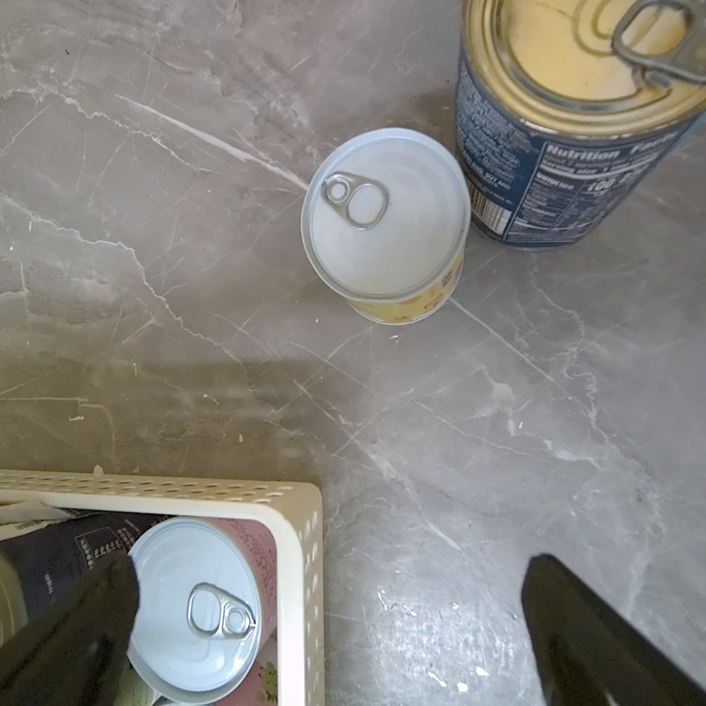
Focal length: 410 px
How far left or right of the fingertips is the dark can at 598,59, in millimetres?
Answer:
84 mm to the right.
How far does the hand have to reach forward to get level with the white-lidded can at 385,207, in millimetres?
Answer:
132 mm.
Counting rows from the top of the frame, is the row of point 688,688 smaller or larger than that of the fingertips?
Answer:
Larger.
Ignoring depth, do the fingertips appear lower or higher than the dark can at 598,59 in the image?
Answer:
Lower.
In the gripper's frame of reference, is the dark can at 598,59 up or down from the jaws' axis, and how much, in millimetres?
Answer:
103 mm up.
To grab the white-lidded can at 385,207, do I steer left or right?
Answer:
Right.
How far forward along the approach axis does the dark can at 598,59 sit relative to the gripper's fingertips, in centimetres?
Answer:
9 cm.
